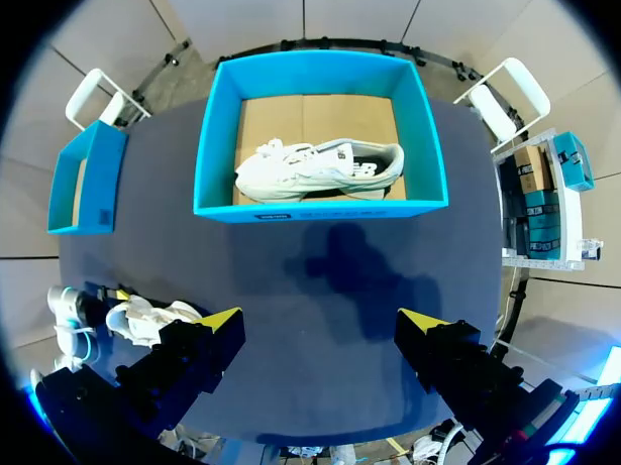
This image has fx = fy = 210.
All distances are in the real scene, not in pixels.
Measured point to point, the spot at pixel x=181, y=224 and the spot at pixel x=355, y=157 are 39 cm apart.
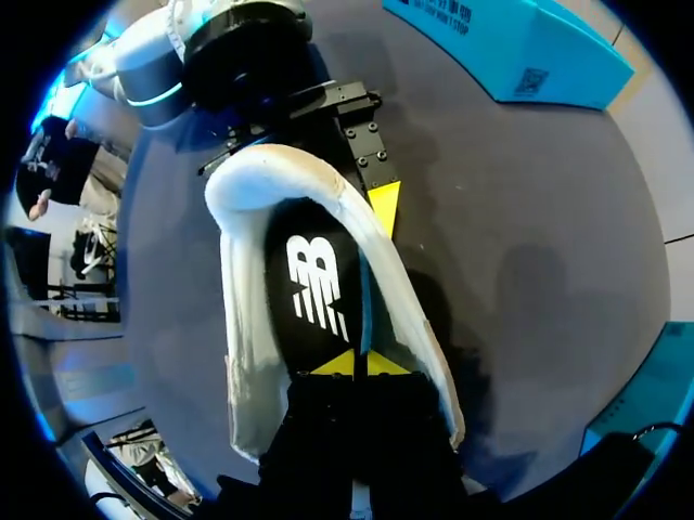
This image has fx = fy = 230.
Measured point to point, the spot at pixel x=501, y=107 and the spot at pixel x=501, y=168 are 9 cm apart.
